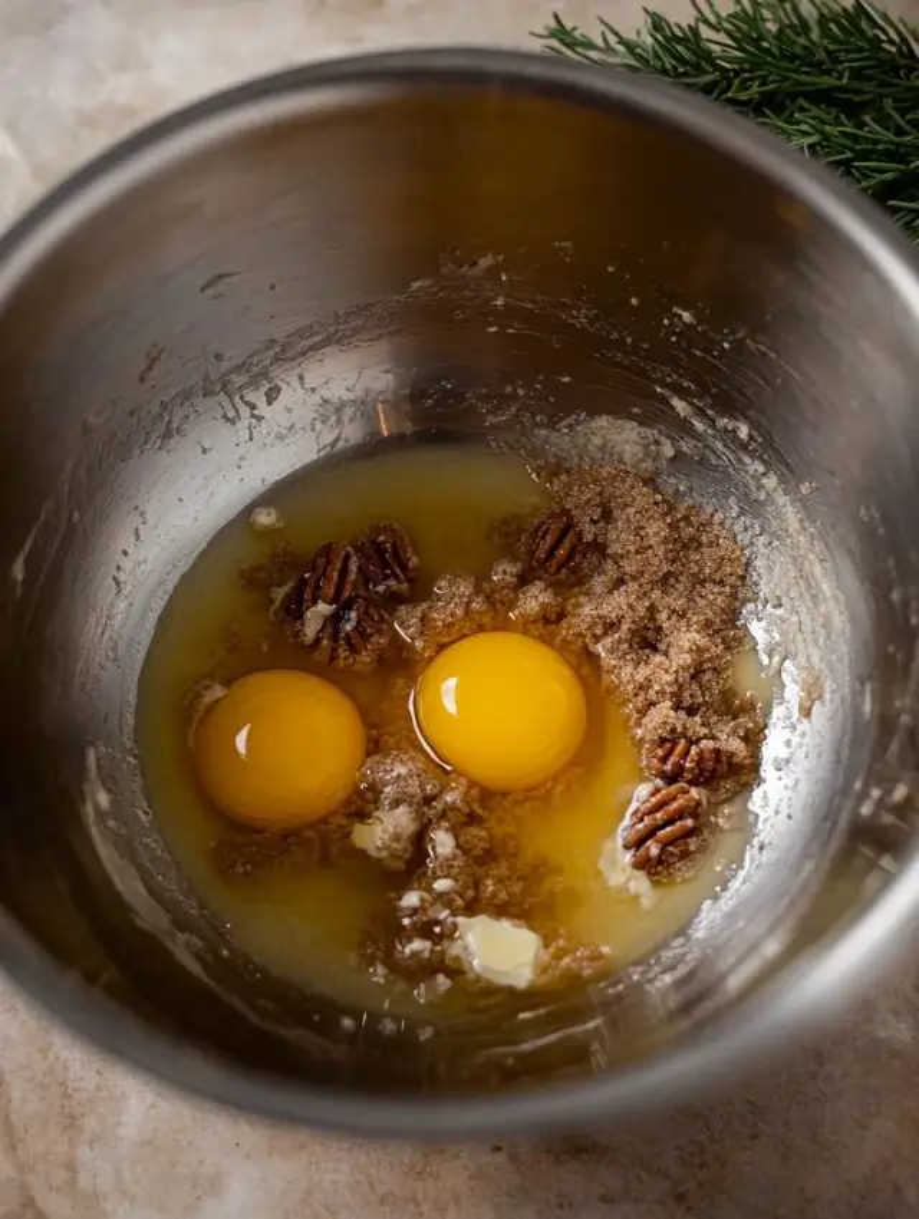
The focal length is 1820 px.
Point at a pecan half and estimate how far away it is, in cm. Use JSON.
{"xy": [322, 590], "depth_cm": 43.4}
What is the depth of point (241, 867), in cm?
41.2
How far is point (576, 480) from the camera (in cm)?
45.3
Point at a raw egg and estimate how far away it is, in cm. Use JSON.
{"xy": [279, 748], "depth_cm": 41.2}
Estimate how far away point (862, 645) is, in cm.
41.0
